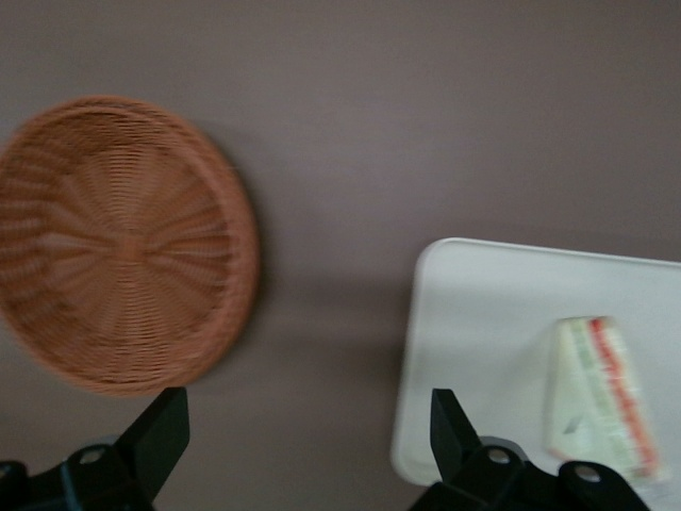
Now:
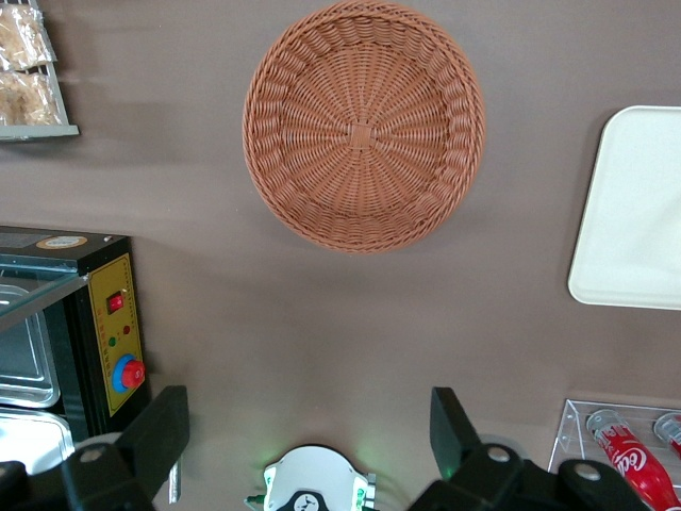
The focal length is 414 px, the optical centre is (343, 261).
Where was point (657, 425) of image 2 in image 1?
out of view
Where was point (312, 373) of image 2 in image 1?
out of view
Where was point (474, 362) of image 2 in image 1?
out of view
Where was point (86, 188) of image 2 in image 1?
out of view
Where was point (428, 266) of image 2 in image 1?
[220, 413]
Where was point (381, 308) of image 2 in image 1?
hidden
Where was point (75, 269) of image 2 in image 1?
out of view
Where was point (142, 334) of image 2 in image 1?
out of view
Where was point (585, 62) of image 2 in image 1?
[392, 181]
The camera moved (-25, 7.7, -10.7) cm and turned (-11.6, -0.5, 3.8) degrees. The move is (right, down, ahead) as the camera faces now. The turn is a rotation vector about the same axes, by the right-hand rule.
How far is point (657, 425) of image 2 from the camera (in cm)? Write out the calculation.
In image 1: out of view, so can't triangulate
Depth by eye ~ 63.9 cm
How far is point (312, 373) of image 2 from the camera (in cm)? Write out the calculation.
In image 1: out of view, so can't triangulate
Depth by eye ~ 68.1 cm
